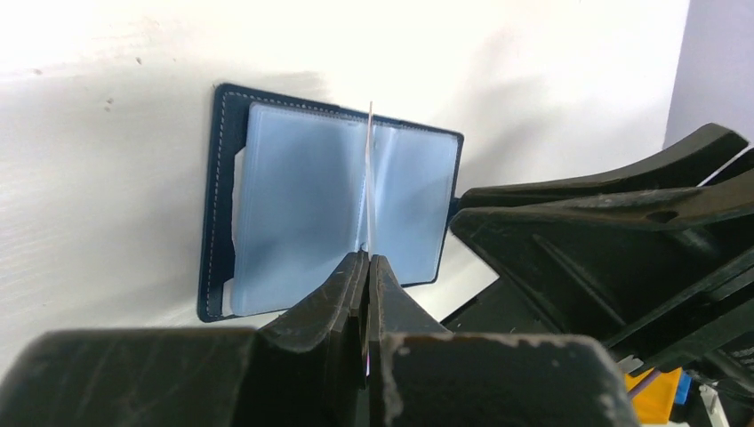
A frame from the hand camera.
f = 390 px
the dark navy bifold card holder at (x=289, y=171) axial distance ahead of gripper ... 0.045 meters
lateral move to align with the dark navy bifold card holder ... 0.038 meters left
